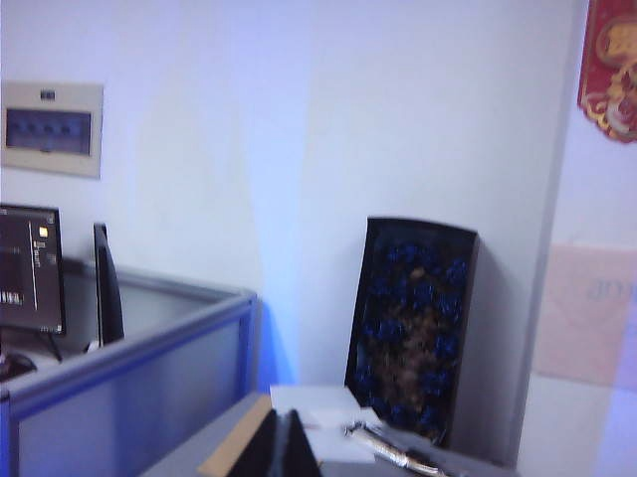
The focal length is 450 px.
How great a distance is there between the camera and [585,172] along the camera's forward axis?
0.69 m

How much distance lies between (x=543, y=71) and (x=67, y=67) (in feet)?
4.09

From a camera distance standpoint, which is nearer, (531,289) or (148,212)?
(531,289)

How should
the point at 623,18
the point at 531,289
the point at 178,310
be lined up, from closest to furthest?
the point at 623,18, the point at 531,289, the point at 178,310

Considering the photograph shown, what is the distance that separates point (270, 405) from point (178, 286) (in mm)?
528

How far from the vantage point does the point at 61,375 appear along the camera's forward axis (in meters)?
0.61

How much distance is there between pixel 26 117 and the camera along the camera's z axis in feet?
4.53

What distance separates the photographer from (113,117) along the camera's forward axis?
125.7 cm

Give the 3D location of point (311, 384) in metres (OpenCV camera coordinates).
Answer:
(-0.032, 0.358, 1.100)

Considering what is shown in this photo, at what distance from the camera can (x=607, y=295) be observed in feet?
2.27

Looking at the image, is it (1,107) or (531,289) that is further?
(1,107)

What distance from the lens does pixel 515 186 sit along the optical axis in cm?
90.0

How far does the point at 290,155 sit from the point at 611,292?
70.0 cm

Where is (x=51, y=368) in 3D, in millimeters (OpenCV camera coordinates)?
(-372, 179, 619)

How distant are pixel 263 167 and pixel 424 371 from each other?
59.3 cm

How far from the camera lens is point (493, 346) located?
3.090 feet

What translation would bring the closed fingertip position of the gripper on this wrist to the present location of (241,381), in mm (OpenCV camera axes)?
(-193, 316, 1013)

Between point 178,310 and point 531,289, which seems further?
point 178,310

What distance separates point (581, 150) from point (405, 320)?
43.5 centimetres

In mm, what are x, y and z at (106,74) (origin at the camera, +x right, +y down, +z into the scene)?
(-598, -449, 1252)

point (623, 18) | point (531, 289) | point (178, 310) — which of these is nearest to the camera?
point (623, 18)

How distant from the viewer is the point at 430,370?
869 mm

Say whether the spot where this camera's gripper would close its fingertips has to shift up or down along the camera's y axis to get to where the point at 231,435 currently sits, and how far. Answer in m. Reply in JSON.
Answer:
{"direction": "down", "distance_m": 0.256}

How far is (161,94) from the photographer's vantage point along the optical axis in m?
1.19

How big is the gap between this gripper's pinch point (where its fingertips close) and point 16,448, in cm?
62.8

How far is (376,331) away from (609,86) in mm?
573

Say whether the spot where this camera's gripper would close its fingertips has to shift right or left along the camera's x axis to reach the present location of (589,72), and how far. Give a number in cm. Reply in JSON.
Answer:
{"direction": "right", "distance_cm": 38.9}
